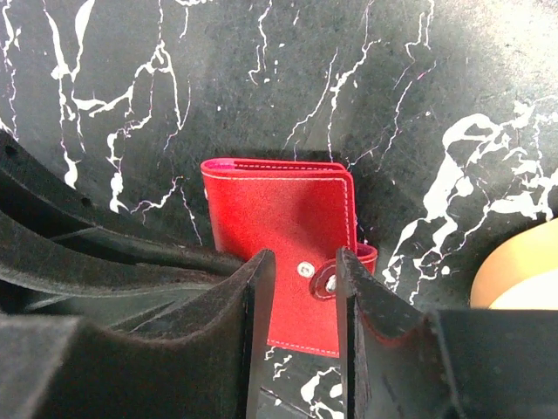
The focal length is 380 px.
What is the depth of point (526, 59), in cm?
14.1
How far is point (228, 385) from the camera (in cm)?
8.1
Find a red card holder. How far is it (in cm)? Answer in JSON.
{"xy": [282, 202], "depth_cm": 17.5}
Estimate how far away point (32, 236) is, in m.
0.121
